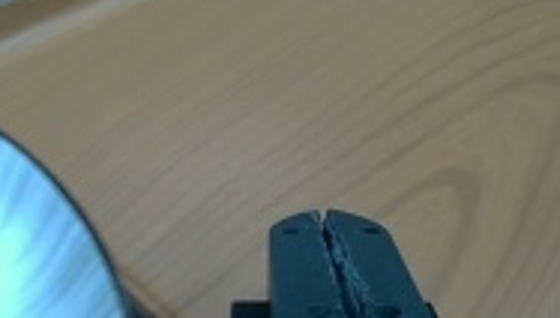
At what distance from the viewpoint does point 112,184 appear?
0.185 m

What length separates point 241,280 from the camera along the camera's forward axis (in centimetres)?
17.3

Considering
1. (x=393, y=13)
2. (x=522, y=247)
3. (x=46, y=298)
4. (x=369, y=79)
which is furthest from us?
(x=393, y=13)

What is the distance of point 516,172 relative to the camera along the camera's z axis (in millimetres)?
231

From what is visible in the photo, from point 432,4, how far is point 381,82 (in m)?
0.069

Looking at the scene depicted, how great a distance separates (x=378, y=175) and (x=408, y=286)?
0.125 m

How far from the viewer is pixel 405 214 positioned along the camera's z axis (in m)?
0.204

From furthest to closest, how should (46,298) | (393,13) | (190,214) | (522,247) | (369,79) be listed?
(393,13) → (369,79) → (522,247) → (190,214) → (46,298)

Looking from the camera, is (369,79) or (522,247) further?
(369,79)

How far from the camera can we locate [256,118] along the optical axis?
218 millimetres

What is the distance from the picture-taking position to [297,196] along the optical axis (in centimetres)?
19.9

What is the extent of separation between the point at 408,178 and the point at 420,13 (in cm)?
10.2

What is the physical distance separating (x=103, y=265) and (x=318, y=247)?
5.0 centimetres

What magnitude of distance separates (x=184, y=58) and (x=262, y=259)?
8.6 cm

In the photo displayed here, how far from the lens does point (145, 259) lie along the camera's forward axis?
0.171 m

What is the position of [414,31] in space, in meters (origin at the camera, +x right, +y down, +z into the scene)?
(0.056, -0.052, 0.278)

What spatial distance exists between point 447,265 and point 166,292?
0.278ft

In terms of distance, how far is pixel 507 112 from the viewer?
254 millimetres

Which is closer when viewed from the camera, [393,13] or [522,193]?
[522,193]

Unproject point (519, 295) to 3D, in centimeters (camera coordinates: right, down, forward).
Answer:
(7.2, 4.1, 19.2)

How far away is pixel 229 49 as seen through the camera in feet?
0.790

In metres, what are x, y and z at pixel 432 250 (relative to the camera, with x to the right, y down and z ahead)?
(0.046, 0.028, 0.197)

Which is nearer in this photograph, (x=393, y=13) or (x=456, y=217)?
(x=456, y=217)
